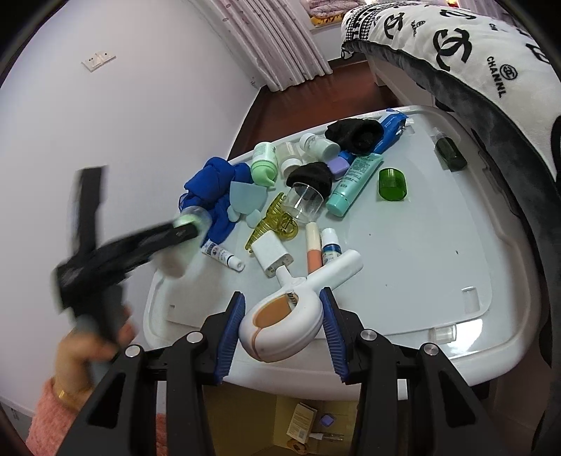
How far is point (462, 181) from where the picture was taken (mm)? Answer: 199 mm
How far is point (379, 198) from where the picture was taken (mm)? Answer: 256 mm
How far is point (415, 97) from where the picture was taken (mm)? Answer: 501 mm
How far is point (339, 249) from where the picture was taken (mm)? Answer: 238 mm
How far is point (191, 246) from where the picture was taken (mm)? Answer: 199 mm
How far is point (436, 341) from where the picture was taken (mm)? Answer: 150 mm
